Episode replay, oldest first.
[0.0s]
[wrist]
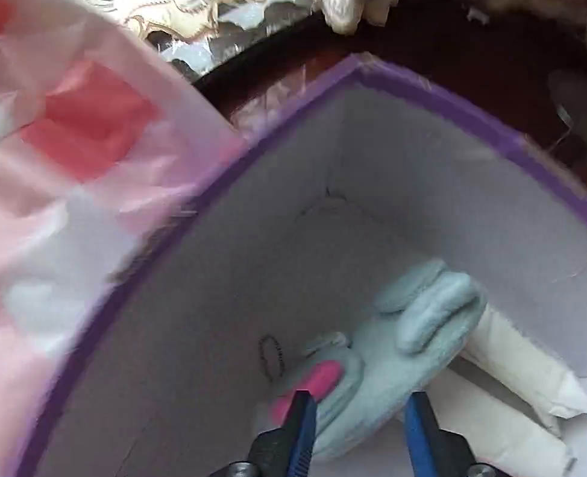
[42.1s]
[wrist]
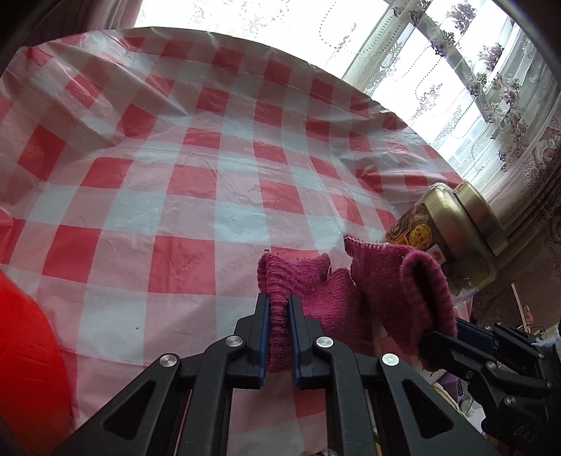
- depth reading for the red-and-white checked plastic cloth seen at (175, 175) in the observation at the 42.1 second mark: 0.23 m
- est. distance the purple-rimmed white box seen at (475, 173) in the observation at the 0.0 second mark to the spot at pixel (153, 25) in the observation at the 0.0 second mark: 0.92 m
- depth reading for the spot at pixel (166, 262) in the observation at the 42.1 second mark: 0.17 m
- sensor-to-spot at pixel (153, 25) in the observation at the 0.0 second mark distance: 0.78 m
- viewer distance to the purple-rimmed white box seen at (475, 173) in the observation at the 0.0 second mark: 0.17 m
